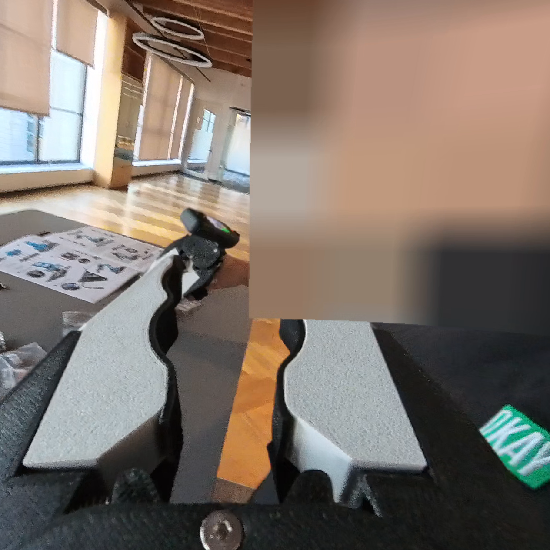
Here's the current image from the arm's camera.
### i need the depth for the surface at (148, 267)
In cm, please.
85.5 centimeters.

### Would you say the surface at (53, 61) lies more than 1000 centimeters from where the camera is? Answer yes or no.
No.

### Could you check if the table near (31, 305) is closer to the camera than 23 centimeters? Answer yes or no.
No.

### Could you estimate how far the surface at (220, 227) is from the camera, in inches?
21.7 inches.

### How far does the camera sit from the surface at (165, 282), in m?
0.110 meters.

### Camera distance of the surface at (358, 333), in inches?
3.8 inches.

